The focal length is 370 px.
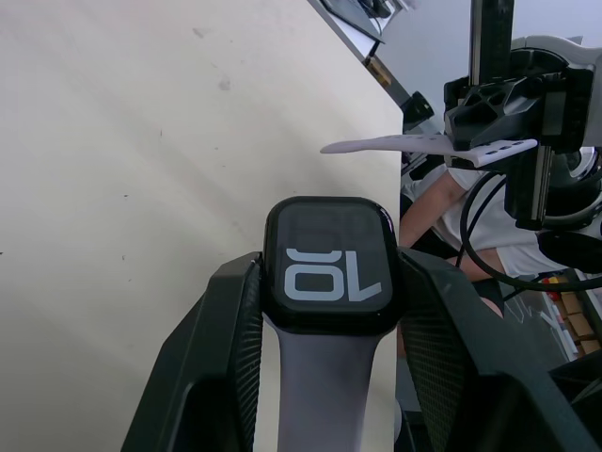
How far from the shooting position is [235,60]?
0.299 meters

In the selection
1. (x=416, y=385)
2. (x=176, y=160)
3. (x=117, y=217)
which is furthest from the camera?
(x=176, y=160)

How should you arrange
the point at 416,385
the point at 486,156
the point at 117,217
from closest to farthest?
the point at 416,385 → the point at 486,156 → the point at 117,217

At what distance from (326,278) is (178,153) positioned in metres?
0.147

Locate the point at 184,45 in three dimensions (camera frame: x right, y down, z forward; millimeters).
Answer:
(-80, -126, 260)

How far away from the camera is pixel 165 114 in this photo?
21.2 cm

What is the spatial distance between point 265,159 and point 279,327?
186 millimetres

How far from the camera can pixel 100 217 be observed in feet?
0.506

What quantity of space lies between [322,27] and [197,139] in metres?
0.368

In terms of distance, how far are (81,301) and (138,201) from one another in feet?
0.179

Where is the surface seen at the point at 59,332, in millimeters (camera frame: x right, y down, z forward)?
(-80, 36, 123)

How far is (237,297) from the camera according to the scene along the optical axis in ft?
0.249

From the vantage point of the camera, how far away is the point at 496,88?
0.145 meters

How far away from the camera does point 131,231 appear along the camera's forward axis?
0.528ft

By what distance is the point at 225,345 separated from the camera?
6.2cm

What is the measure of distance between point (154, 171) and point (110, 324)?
0.268ft

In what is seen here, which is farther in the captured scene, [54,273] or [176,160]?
[176,160]

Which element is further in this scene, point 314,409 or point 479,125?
point 479,125

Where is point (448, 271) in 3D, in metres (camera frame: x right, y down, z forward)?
(0.033, 0.010, 0.080)

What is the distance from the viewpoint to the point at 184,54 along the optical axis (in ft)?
0.837

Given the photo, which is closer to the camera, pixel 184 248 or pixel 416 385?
pixel 416 385

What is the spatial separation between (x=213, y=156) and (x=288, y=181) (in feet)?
0.200

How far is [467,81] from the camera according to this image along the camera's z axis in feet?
0.613
